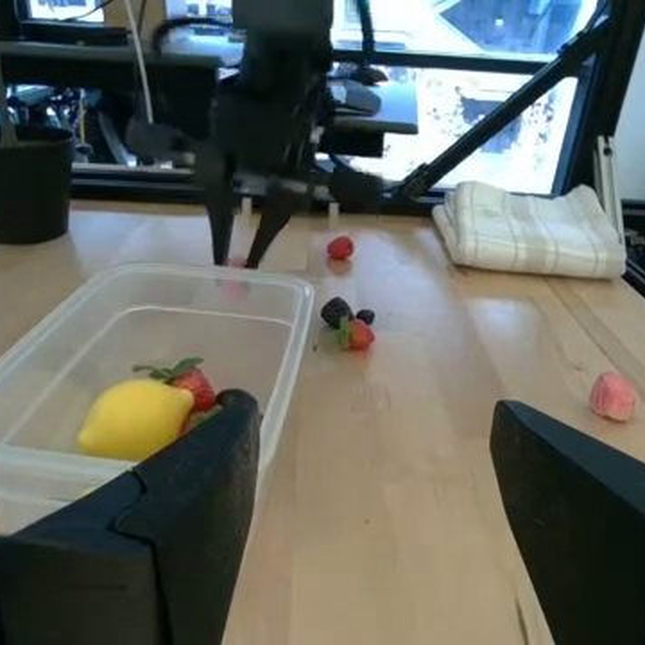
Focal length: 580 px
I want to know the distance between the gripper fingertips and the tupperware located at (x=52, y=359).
About 21.9 cm from the tupperware located at (x=52, y=359).
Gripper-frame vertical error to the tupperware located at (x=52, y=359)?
Shift 5.3 cm down.
